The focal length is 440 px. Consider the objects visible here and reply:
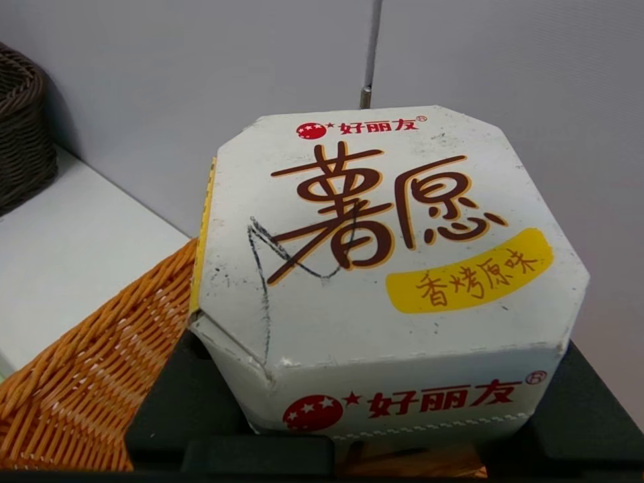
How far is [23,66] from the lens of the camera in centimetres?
36.9

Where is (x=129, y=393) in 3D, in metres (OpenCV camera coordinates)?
(-0.113, 0.089, 0.253)

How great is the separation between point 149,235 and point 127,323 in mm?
165

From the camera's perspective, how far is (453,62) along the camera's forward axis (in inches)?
6.31

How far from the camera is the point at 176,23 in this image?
0.238 m

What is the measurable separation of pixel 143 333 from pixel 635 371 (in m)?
0.249

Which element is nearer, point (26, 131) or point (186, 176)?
point (186, 176)

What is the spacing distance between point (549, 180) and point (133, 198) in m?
0.374

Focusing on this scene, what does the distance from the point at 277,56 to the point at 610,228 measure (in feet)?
0.523

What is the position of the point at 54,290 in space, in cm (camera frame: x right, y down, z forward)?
(-21.6, 4.0, 34.8)

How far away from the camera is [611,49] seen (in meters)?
0.130

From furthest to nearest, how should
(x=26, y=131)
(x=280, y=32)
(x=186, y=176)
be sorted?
(x=26, y=131)
(x=186, y=176)
(x=280, y=32)

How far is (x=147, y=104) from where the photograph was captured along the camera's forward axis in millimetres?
306

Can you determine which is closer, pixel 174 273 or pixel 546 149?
pixel 546 149

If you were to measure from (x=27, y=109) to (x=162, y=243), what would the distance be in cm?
15.2

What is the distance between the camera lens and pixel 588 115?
0.144 meters

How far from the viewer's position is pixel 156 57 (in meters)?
0.267

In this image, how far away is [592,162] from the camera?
15.1 centimetres

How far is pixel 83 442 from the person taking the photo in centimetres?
23.2

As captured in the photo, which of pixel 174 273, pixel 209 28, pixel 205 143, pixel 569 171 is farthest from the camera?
pixel 205 143

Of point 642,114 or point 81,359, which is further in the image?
point 81,359

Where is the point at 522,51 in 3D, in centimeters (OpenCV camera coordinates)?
(6.7, -6.3, 14.5)

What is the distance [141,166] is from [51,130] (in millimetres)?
169
